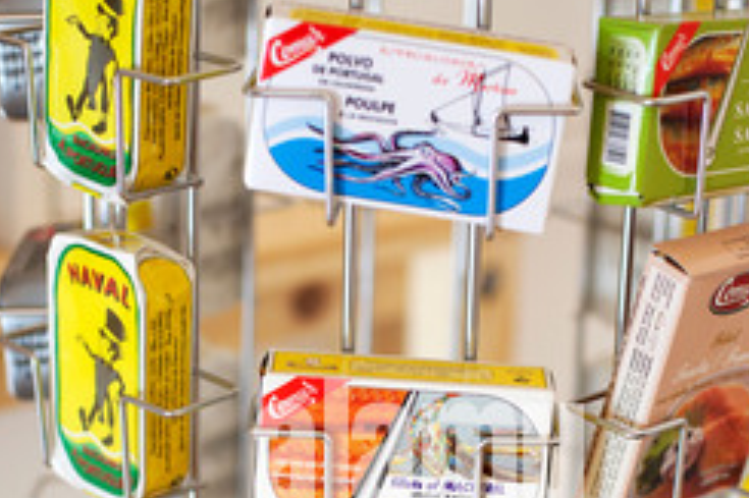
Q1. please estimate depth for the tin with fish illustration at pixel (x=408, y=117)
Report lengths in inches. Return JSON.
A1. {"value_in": 37.0}

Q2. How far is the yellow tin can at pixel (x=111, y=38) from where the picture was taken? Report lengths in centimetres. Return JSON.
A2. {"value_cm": 95.1}

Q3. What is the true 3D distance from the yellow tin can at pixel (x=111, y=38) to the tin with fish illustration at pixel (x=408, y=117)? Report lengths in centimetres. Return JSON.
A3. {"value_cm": 11.2}

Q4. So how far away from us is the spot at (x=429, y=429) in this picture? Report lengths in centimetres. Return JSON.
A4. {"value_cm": 97.1}

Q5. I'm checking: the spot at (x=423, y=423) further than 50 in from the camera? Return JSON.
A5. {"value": false}

